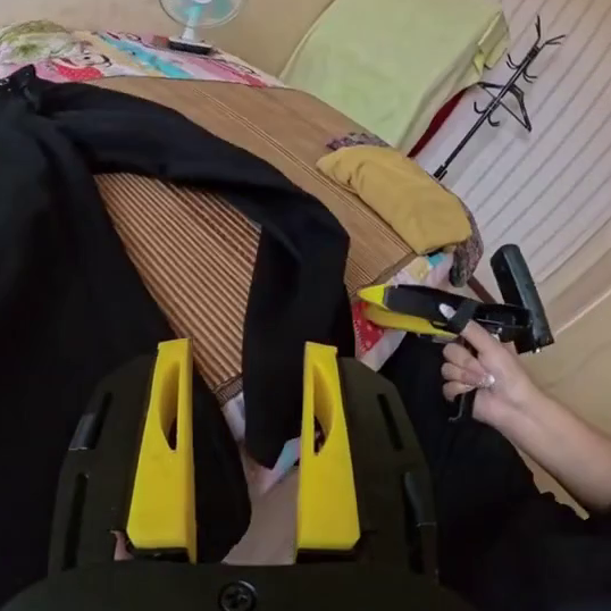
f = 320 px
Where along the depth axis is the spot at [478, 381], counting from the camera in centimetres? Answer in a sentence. The spot at [478, 381] has a depth from the camera of 28.9 cm.
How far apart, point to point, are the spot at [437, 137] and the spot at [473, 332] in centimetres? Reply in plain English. Straight-line distance, the spot at [437, 137] to the spot at [473, 332]: 228.4 cm.
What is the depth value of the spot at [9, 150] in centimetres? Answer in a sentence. The spot at [9, 150] has a depth from the camera of 26.2 cm.
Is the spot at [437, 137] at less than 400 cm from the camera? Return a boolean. True
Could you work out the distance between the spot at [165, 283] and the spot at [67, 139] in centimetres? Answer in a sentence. The distance separating the spot at [165, 283] and the spot at [67, 139] is roughly 25.7 cm.
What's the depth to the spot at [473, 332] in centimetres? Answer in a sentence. The estimated depth of the spot at [473, 332] from the camera is 29.1 cm.
